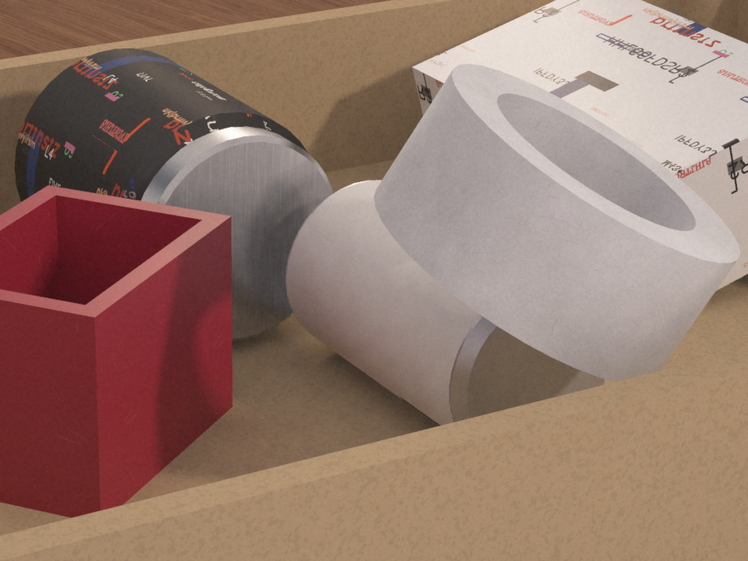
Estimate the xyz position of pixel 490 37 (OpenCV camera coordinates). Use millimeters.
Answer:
(51, -107, 1096)

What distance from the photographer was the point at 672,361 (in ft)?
3.081

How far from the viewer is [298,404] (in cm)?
89.9

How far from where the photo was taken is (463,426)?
71.9 cm

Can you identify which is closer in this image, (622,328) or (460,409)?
(622,328)

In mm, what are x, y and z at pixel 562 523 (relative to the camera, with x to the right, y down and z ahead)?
(56, 72, 740)

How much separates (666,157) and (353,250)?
14.8 centimetres

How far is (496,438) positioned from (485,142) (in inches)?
3.88

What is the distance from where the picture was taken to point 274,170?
92.2cm

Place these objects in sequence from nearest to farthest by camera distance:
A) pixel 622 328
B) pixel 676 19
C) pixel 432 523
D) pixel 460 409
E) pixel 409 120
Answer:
pixel 432 523 → pixel 622 328 → pixel 460 409 → pixel 676 19 → pixel 409 120

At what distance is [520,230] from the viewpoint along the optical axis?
754 mm

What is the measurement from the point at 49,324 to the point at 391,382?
0.138 m

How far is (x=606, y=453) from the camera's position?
2.426 ft

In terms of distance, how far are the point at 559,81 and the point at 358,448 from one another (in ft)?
1.224

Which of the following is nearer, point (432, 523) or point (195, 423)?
point (432, 523)

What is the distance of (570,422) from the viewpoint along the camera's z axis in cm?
72.8

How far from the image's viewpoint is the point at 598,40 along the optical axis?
1070 millimetres
